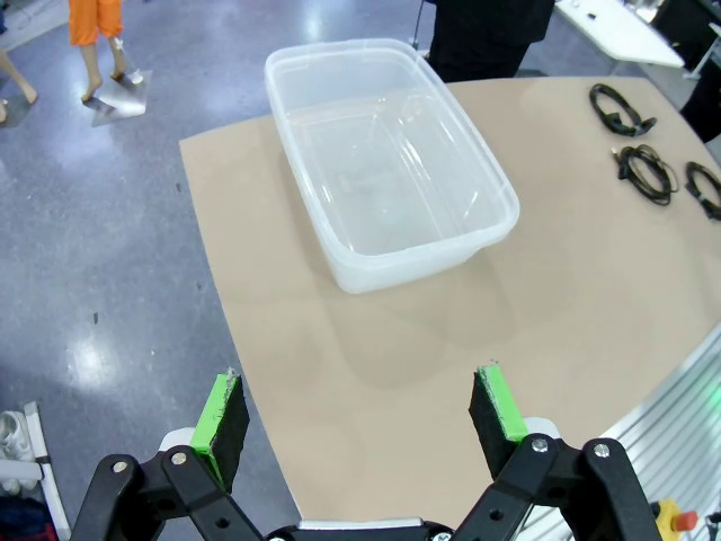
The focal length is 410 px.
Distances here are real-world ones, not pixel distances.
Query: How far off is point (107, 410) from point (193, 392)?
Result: ~32.6 cm
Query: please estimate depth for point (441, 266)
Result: Close to 47.0 cm.
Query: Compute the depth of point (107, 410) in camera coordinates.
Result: Its depth is about 114.9 cm.
